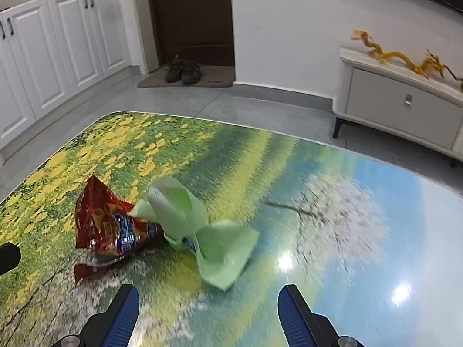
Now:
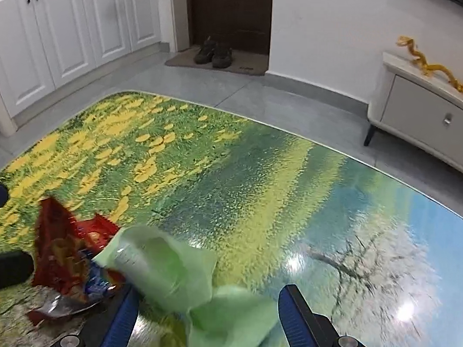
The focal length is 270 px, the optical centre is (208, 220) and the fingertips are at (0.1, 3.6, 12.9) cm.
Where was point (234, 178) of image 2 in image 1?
[213, 163]
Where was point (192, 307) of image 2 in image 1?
[198, 228]
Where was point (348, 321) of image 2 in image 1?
[310, 243]
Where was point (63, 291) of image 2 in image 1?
[100, 249]
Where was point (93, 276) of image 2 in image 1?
[123, 233]
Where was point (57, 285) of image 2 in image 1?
[94, 246]
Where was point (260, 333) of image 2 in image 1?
[246, 252]
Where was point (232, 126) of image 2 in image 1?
[207, 128]
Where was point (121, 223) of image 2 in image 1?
[135, 203]
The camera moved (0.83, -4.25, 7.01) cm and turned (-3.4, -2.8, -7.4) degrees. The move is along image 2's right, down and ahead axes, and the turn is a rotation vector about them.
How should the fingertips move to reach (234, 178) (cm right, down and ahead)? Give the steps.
Match in image 1: (213, 163)
Lens distortion: small
With the camera's turn undone = (213, 163) rotated by (3.4, 2.8, 7.4) degrees = (235, 148)
Disparity in y = 148 - 178 = -30 px
Pixels from centre = 148 - 220 = -72 px
Depth = (focal length × move down - pixels from centre × move ahead) / disparity = (270 × (-4.25) - (-72) × 7.01) / (-30) = (-1147.5 - (-504.72)) / (-30) = -642.78 / (-30) = 21.4 cm
Right of the camera = (x - centre x) × depth / focal length = (234 - 208) × 21.4 / 270 = 2.1 cm
Down from the camera = (y - centre y) × depth / focal length = (178 - 220) × 21.4 / 270 = -3.3 cm
Offset = (right, down, depth) - fingertips = (2.1, -3.3, 21.4) - (0.1, 3.6, 12.9) = (2.0, -6.9, 8.5) cm
Between the fingers? no
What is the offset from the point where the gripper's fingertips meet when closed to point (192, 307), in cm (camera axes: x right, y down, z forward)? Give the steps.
Match in image 1: (198, 228)
Lens distortion: small
With the camera's turn undone = (198, 228) rotated by (3.4, 2.8, 7.4) degrees = (211, 212)
Disparity in y = 212 - 307 = -95 px
Pixels from centre = 212 - 220 = -8 px
Depth = (focal length × move down - pixels from centre × move ahead) / disparity = (270 × (-4.25) - (-8) × 7.01) / (-95) = (-1147.5 - (-56.08)) / (-95) = -1091.42 / (-95) = 11.5 cm
Right of the camera ≈ -0.7 cm
Down from the camera ≈ 3.9 cm
Offset = (right, down, depth) - fingertips = (-0.7, 3.9, 11.5) - (0.1, 3.6, 12.9) = (-0.8, 0.3, -1.4) cm
Between the fingers? yes
